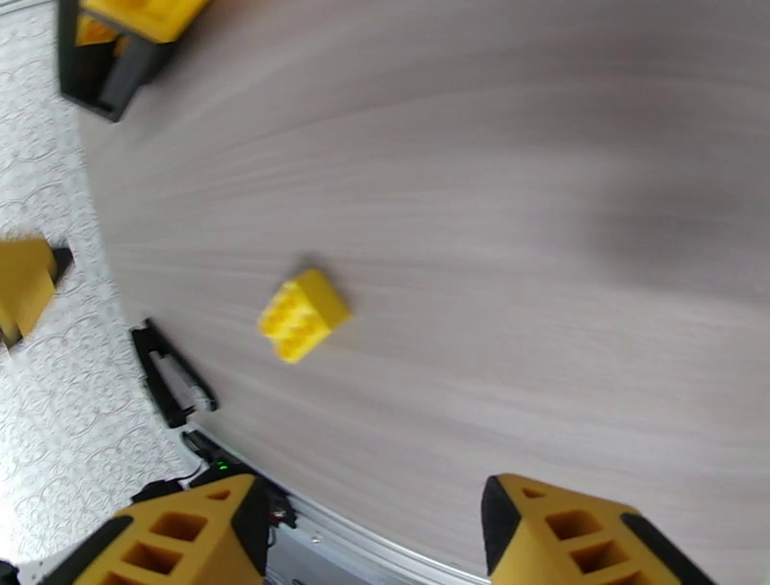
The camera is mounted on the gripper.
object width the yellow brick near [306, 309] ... 3.4 centimetres
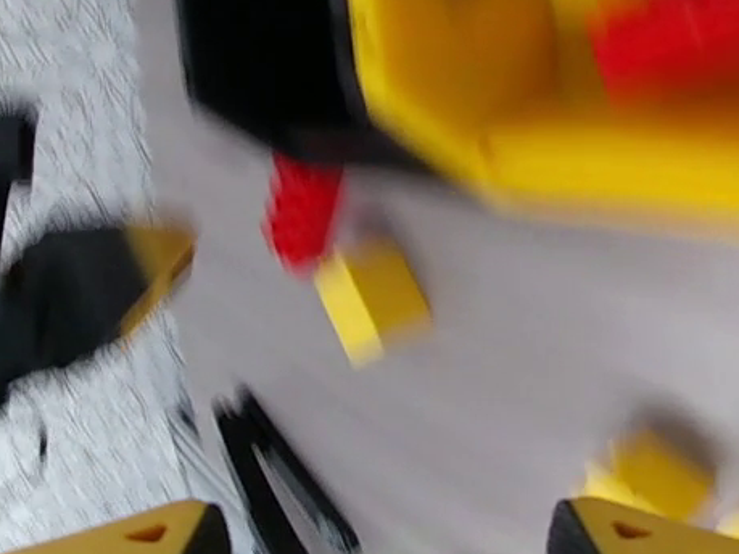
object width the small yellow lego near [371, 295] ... 4.3 centimetres
